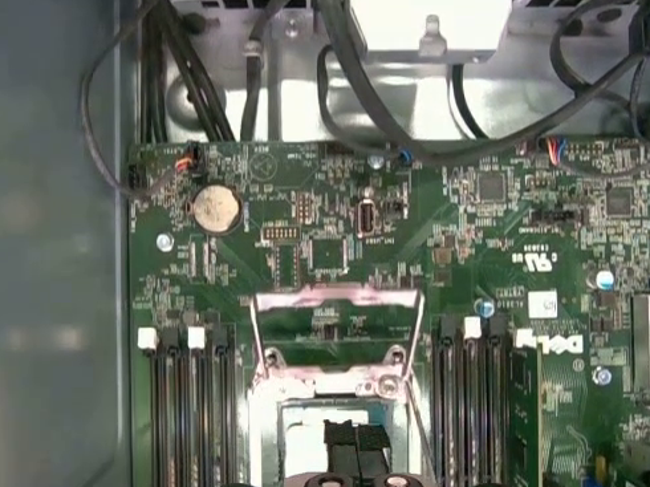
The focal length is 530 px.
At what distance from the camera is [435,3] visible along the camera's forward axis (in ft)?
0.512

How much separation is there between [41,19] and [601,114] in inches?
9.56

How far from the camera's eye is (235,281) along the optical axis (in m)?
0.237

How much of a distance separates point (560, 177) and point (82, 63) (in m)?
0.209

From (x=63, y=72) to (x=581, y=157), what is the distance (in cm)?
21.9

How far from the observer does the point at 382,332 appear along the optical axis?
9.37 inches

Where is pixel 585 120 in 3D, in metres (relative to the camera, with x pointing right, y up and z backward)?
(0.127, 0.060, -0.253)

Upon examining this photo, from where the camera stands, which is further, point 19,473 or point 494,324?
point 494,324

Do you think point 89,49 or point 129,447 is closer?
point 89,49

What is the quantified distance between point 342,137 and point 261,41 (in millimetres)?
60

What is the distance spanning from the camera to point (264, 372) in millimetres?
234

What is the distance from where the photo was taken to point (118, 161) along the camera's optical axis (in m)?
0.230

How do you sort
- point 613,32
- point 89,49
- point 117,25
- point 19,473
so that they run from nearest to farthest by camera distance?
1. point 19,473
2. point 89,49
3. point 117,25
4. point 613,32

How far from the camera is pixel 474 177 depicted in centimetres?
24.0

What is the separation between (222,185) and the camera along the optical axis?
238 mm

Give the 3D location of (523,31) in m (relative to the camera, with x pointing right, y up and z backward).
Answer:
(0.097, 0.104, -0.256)

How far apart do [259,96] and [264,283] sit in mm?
91

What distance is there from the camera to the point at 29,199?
0.535 ft

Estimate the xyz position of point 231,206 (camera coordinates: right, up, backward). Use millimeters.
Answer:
(-41, 16, -231)

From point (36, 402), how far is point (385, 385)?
137 millimetres

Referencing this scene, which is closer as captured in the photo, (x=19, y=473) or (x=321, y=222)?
(x=19, y=473)

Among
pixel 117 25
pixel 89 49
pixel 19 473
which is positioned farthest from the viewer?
pixel 117 25

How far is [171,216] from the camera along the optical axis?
238 millimetres
